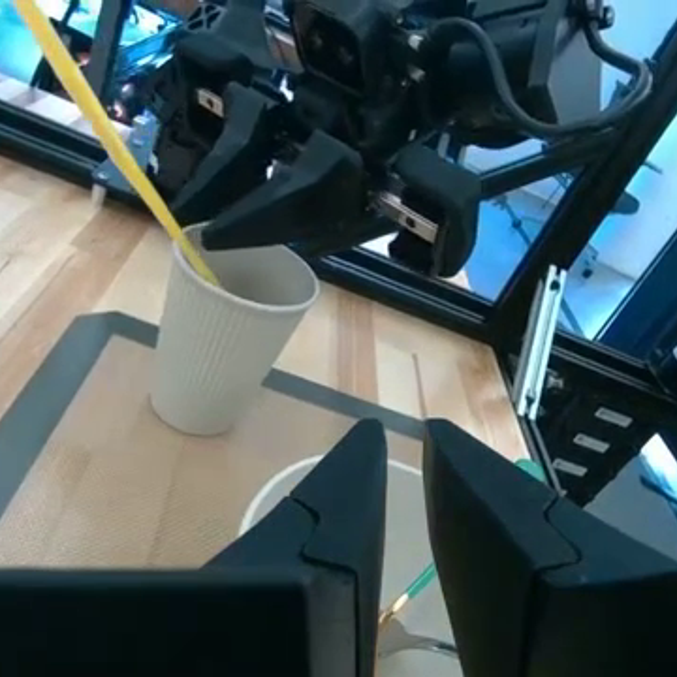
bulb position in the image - No bulb visible
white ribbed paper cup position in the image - (226, 339)
